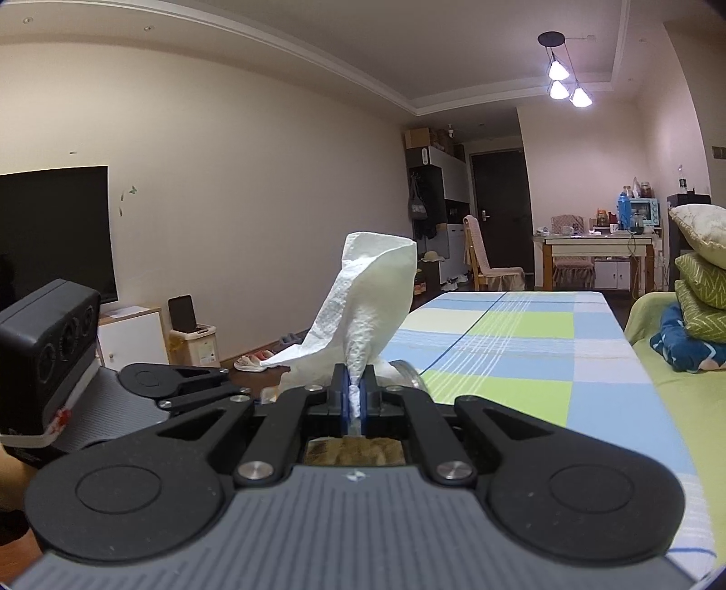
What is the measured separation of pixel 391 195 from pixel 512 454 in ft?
14.526

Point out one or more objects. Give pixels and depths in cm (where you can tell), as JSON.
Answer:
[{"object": "cluttered side table", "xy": [595, 245], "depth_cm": 208.3}, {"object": "towel", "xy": [368, 300]}, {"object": "chair", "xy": [486, 263], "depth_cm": 298.8}]

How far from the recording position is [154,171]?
76.18 inches

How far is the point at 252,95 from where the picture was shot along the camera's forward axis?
2.539 m

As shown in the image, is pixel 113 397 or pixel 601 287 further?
pixel 601 287

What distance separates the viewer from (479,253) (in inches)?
116.62

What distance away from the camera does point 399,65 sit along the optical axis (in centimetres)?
327.3

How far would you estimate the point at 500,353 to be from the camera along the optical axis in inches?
16.81

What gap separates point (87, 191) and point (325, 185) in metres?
2.300

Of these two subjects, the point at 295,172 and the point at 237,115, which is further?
the point at 295,172

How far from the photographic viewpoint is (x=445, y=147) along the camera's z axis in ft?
15.890

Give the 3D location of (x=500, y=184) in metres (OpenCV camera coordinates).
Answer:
(2.521, -1.854, 5.200)

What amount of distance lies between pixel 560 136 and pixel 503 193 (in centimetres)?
182.6

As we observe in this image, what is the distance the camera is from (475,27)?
96.02 inches

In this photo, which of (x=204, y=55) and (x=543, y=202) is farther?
(x=543, y=202)

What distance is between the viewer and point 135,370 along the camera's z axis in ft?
0.622

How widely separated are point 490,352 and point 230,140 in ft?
8.642

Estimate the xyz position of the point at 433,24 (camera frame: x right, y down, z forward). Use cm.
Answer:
(78.8, -260.2, 246.6)
